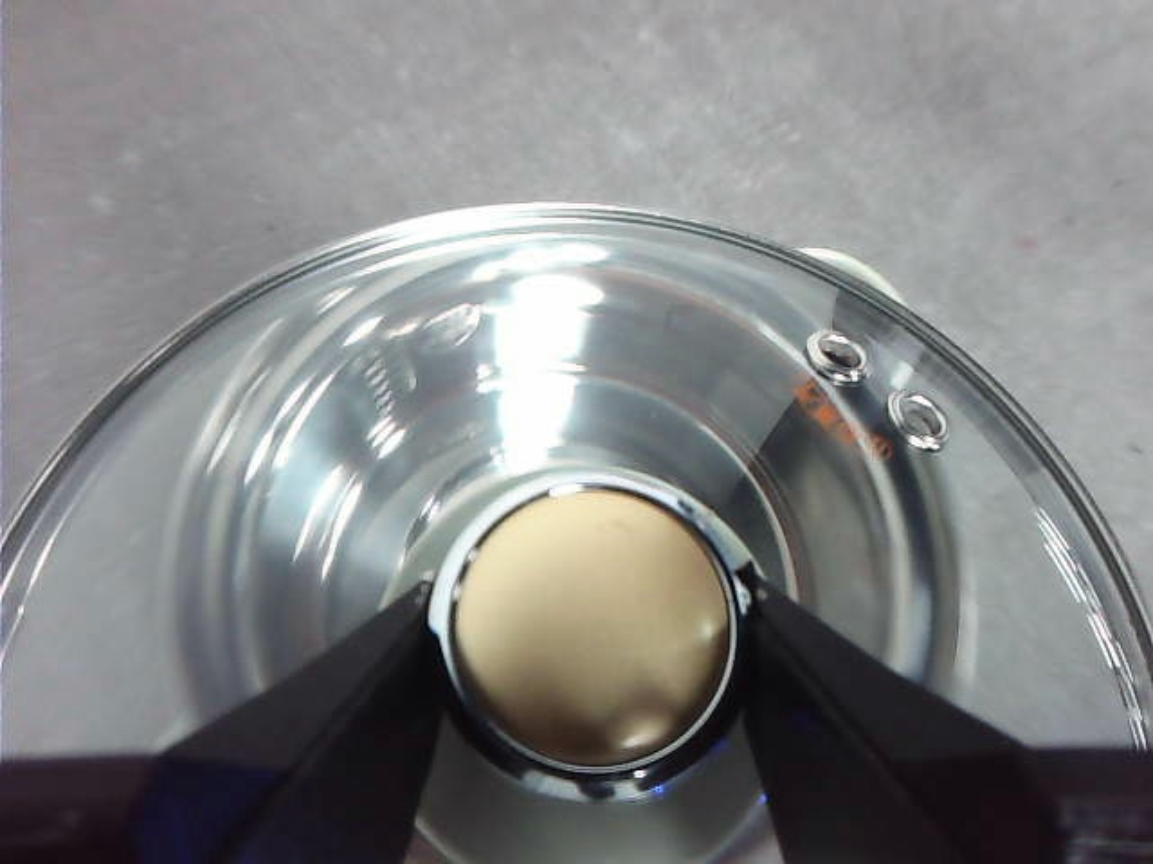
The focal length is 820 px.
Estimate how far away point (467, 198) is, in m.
0.465
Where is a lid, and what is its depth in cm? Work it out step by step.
Pixel: (294, 463)
Edges: (40, 482), (1068, 474)
Size in the image = sqrt((1068 - 40)^2 + (482 - 474)^2) = 1028 px
Real size: about 22.1 cm
Distance = focal length * real size / size in the image = 820 * 22.1 / 1028 = 17.6 cm
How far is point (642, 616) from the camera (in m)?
0.105
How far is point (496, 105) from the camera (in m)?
0.497
